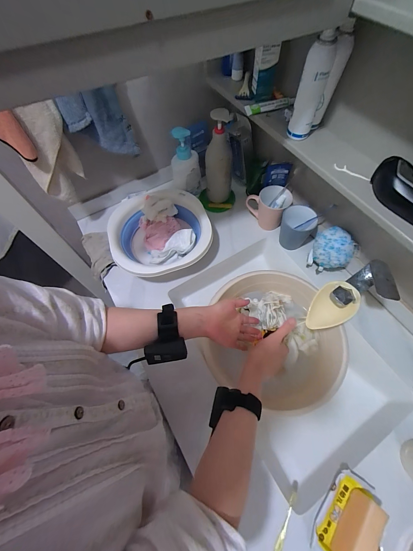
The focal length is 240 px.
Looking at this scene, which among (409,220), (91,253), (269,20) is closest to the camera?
(269,20)

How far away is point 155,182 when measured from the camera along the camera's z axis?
0.832m

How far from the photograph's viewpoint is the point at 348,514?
439 mm

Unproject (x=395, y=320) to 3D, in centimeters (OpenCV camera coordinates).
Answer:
(47.1, 11.4, 58.8)

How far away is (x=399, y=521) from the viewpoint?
43.9 cm

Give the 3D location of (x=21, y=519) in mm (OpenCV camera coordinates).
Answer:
(-123, 163, 161)

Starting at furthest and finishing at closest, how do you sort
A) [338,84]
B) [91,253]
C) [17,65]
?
[91,253] > [338,84] > [17,65]

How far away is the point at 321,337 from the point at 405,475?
0.987 ft

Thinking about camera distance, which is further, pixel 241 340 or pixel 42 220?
pixel 42 220

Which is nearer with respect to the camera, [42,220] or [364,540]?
[364,540]

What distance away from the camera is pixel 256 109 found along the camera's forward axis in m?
0.547

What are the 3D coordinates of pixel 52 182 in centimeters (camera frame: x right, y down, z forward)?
(-36.8, -22.3, 57.5)

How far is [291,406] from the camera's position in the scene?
1.890 ft

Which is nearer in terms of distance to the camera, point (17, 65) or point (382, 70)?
point (17, 65)

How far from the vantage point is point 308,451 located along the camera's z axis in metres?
0.555

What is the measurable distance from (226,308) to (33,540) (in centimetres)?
36.6

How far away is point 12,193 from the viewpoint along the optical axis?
0.661 m

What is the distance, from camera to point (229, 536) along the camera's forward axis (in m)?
0.252

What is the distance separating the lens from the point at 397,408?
535 millimetres

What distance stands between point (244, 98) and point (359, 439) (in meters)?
0.835

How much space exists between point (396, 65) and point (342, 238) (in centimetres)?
31.8

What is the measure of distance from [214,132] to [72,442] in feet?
2.193

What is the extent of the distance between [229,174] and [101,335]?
64.5 cm
